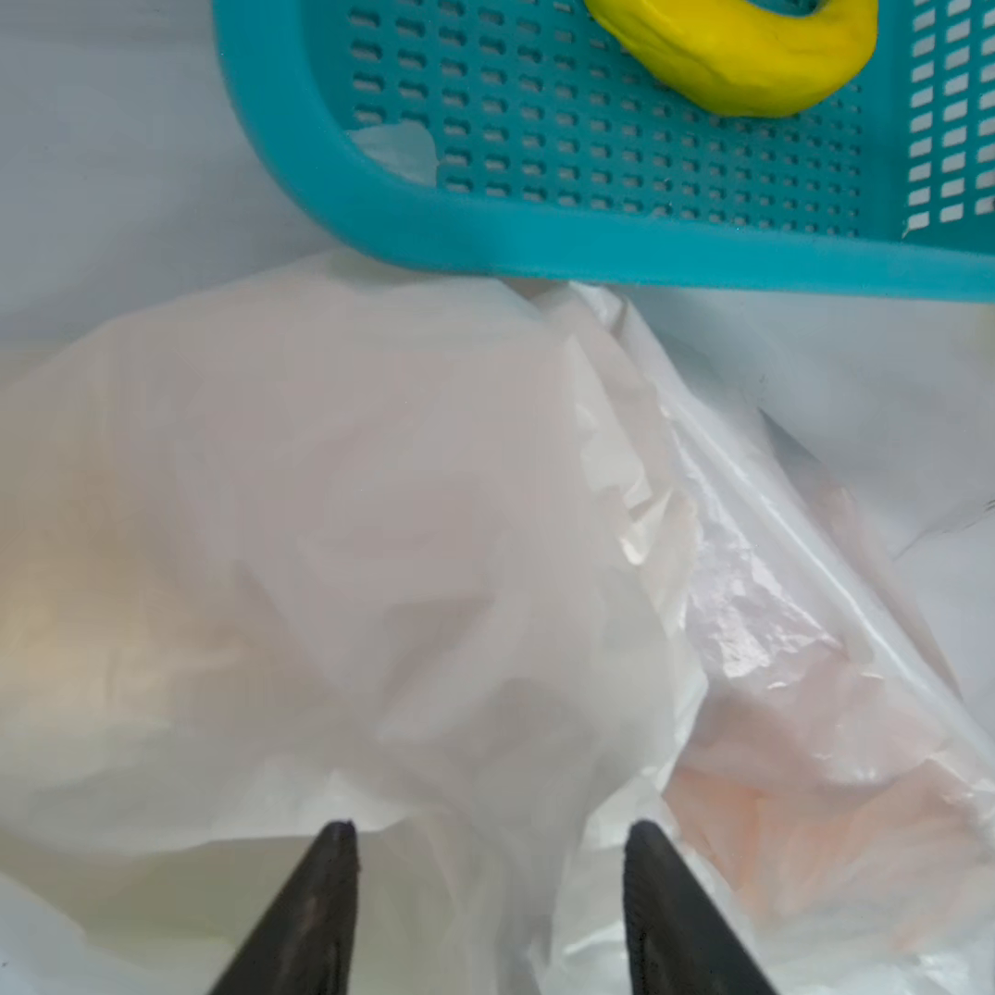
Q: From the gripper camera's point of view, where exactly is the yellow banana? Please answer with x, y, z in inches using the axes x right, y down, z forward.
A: (3.8, -6.1, 9.1)
